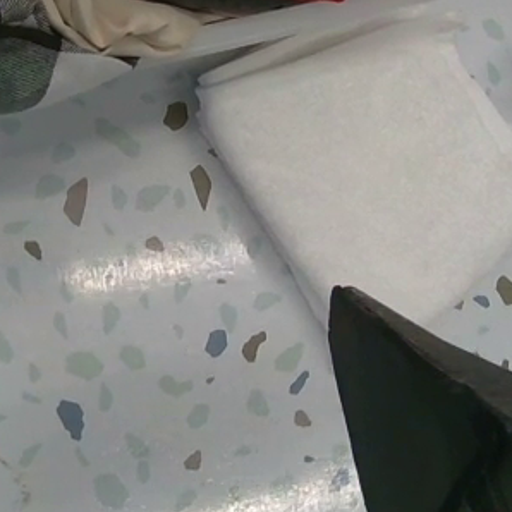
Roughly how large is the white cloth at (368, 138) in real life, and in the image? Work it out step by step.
Actual size ≈ 16.5 cm
Edges: (316, 53), (464, 293)
Apparent size = √((464 - 316)² + (293 - 53)²) = 282 px
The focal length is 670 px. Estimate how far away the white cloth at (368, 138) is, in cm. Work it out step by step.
Distance = focal length · actual size / apparent size = 670 · 16.5 / 282 = 39.2 cm
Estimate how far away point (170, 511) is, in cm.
35.2
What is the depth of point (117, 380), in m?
0.361
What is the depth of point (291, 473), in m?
0.370
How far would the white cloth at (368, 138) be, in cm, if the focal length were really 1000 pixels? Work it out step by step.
Distance = focal length · actual size / apparent size = 1000 · 16.5 / 282 = 58.5 cm
